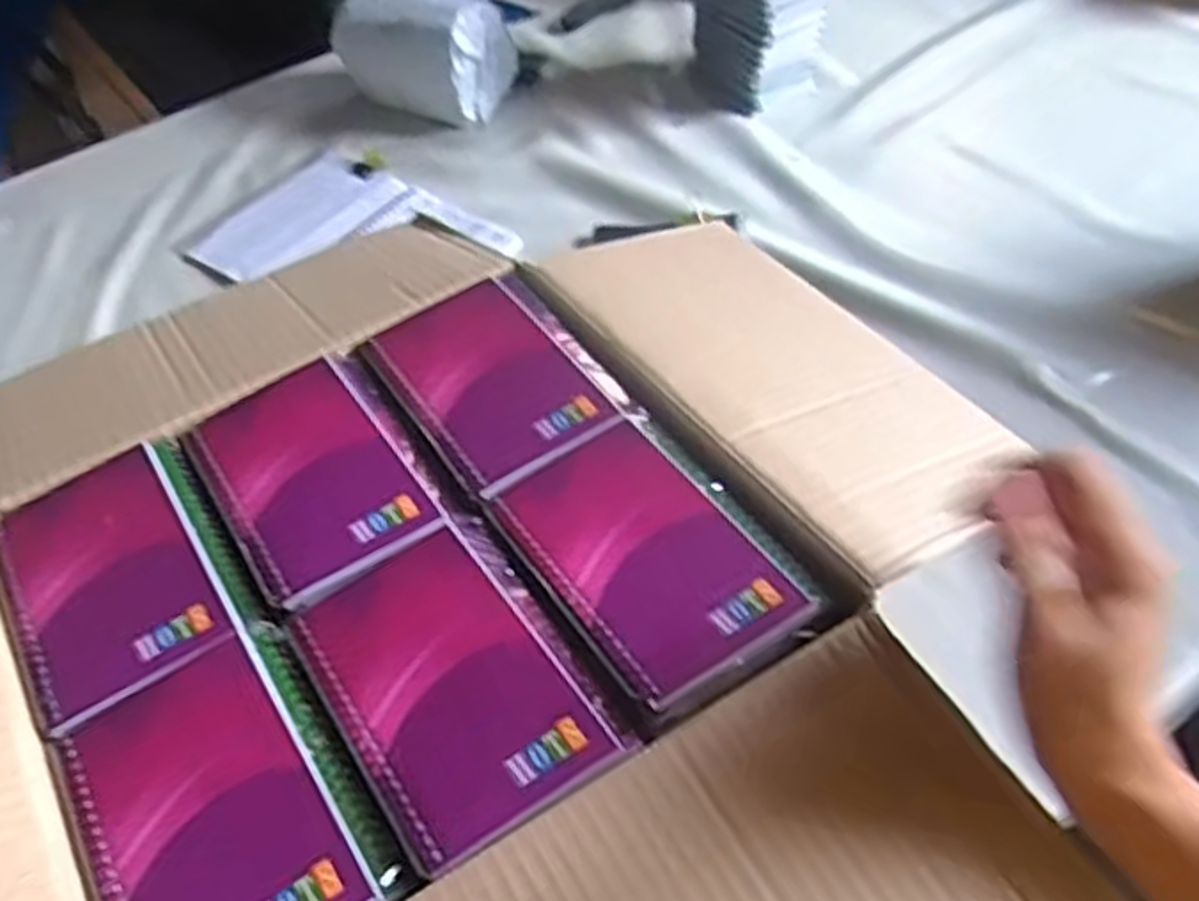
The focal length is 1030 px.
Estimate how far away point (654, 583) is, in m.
0.425
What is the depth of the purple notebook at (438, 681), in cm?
39.7
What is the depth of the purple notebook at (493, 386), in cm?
50.7
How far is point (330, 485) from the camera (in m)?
0.483
